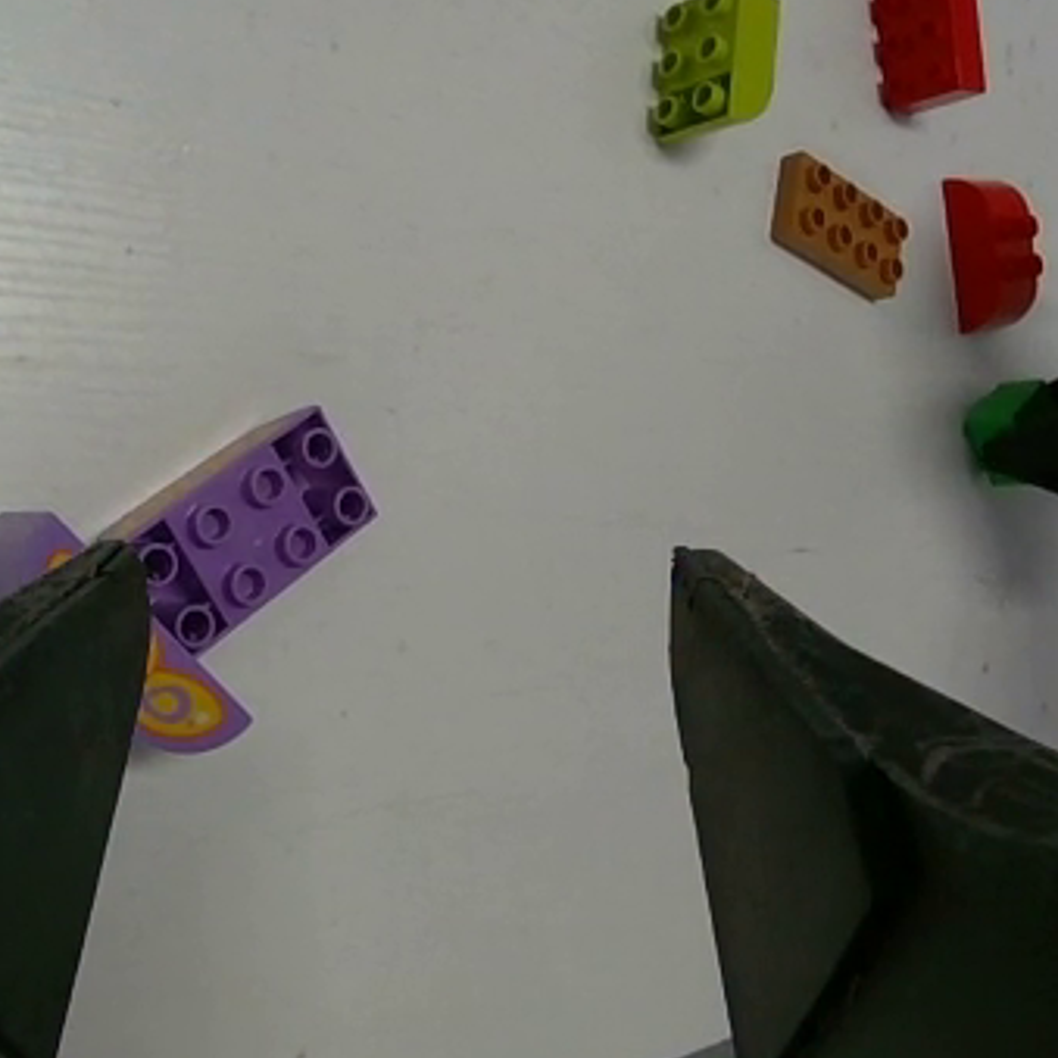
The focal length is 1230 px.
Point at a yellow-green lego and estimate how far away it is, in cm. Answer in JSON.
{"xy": [716, 35], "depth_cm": 37.7}
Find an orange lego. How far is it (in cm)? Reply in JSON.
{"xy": [828, 220], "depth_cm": 43.4}
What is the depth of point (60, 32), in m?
0.28
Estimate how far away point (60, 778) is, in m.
0.12
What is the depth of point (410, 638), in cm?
32.6
